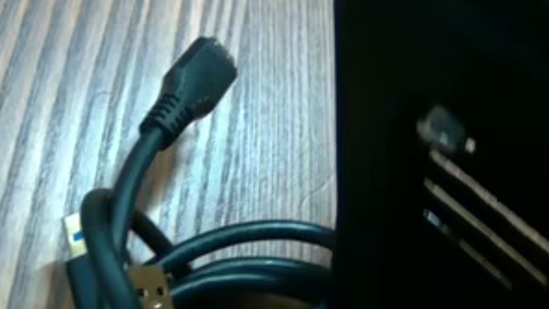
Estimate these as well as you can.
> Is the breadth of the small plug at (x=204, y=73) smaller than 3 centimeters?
yes
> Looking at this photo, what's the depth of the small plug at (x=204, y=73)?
15.7 centimeters
